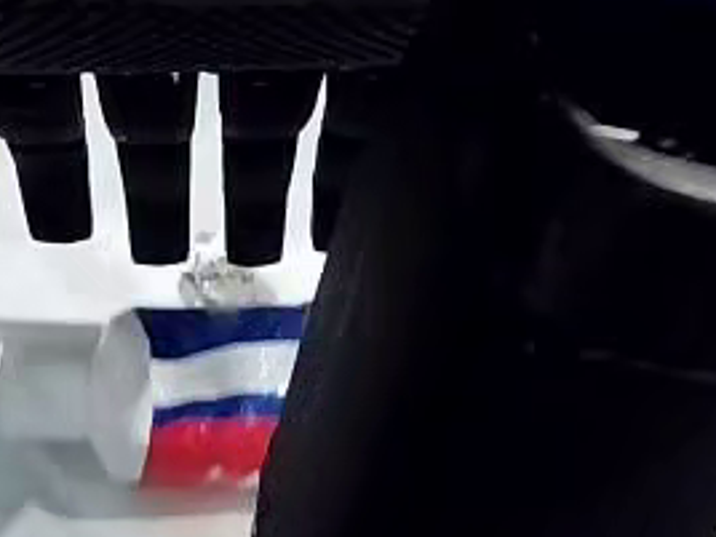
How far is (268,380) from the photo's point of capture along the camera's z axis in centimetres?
16.2

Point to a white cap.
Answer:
[108, 396]

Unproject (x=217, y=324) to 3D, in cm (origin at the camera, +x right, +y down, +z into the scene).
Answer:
(-2.9, 1.2, 16.6)

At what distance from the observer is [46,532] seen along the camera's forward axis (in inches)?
6.03

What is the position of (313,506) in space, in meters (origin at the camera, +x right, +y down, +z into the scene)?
(-0.003, 0.017, 0.058)

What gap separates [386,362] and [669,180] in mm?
19

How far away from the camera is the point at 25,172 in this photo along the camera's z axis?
0.127 meters

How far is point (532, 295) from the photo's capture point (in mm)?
45

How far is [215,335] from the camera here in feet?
0.539

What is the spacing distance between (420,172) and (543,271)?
0.010 meters

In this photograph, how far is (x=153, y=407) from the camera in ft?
0.505

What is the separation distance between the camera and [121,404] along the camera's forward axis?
161 mm

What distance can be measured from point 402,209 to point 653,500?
0.076 ft

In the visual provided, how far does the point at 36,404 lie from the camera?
0.583 feet
